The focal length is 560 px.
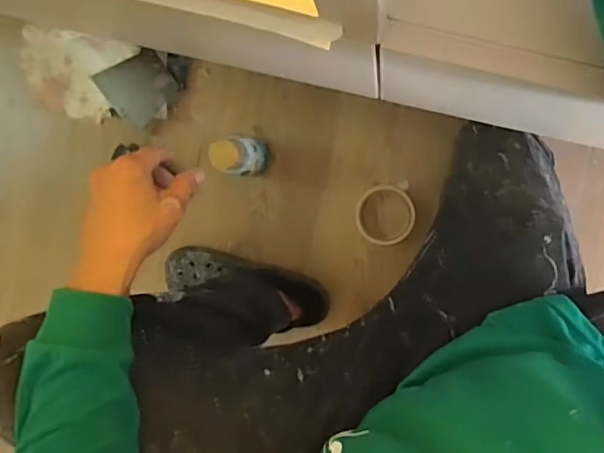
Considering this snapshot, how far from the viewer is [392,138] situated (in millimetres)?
869

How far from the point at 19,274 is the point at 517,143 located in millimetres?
807

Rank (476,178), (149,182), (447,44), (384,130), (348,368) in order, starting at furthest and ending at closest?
1. (384,130)
2. (476,178)
3. (348,368)
4. (149,182)
5. (447,44)

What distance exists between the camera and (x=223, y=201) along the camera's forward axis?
90.9 centimetres

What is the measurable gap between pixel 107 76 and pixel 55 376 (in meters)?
0.576

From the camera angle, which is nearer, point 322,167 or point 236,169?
point 236,169

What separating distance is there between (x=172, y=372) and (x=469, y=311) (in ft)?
0.989

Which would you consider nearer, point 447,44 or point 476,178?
point 447,44

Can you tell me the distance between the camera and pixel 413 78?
66.2 centimetres

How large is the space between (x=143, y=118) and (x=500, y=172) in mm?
540

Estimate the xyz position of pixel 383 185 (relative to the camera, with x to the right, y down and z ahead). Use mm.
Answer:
(133, -65, 870)

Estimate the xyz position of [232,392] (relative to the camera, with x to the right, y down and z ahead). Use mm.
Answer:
(-62, 155, 541)

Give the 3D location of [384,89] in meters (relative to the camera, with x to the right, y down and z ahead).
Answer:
(0.105, -0.168, 0.673)

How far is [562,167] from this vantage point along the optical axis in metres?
0.839

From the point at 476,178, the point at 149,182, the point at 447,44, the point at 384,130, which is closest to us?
the point at 447,44

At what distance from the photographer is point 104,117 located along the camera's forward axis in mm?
934

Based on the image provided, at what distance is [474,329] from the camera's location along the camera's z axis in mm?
565

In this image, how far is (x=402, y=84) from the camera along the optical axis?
2.194ft

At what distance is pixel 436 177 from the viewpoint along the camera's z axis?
0.849 metres

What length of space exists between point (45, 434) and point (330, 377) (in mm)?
251

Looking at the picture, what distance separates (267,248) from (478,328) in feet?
1.431

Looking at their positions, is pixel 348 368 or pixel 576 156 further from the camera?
pixel 576 156

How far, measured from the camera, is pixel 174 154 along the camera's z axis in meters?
0.936
